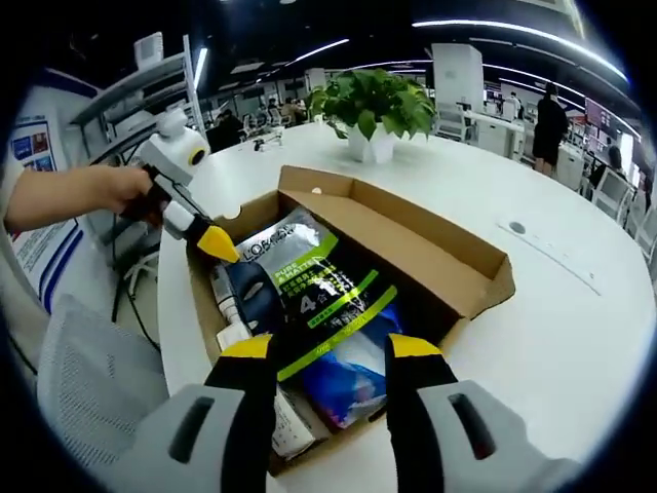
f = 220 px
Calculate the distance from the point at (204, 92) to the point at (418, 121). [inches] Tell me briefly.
Going straight from the point at (204, 92) to the point at (418, 121) covers 265.2in.
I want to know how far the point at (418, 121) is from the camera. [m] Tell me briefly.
The point at (418, 121) is at a depth of 0.484m.
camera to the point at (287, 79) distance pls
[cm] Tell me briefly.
Seen from the camera, the point at (287, 79) lies at a depth of 507.6cm.
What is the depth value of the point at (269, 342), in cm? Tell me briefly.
The distance from the camera to the point at (269, 342) is 10.0cm.
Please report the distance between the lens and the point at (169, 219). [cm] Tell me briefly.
Along the camera's viewing axis, the point at (169, 219) is 17.5cm out.
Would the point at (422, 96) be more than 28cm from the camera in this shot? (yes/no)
Yes.
